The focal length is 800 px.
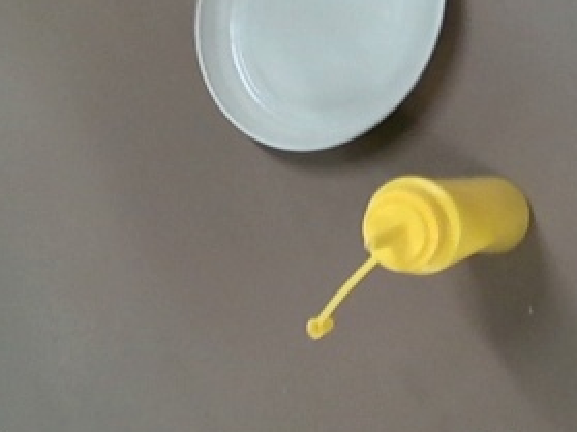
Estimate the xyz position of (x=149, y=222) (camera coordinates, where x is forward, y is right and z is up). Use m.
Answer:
(0.647, -0.111, -0.004)

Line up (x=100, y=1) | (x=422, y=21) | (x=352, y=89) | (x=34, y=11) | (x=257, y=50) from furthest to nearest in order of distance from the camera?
(x=34, y=11) → (x=100, y=1) → (x=257, y=50) → (x=352, y=89) → (x=422, y=21)

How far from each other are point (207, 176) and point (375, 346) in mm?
185

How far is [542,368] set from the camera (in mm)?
471

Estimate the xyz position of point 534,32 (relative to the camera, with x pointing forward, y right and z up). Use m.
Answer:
(0.478, 0.149, 0.112)

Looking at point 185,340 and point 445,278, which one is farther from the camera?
point 185,340

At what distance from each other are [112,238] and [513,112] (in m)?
0.348

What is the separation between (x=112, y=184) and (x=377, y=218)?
0.353 meters

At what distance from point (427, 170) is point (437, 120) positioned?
1.28 inches

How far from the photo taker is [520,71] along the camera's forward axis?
482 millimetres

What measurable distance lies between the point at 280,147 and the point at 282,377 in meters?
0.163

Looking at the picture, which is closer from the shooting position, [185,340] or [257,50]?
[257,50]

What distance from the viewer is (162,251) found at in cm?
64.0

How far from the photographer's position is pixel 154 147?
646mm

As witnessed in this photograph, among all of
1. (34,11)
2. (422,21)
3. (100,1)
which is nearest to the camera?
(422,21)

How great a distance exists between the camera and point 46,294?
28.04 inches

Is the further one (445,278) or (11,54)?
(11,54)

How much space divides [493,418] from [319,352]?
0.126 m

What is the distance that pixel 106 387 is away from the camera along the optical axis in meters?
0.669

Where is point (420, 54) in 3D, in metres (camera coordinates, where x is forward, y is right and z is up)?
(0.498, 0.083, 0.102)

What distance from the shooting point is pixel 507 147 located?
48.5 cm

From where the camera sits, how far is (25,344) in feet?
2.382

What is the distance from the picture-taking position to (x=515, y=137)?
482 mm
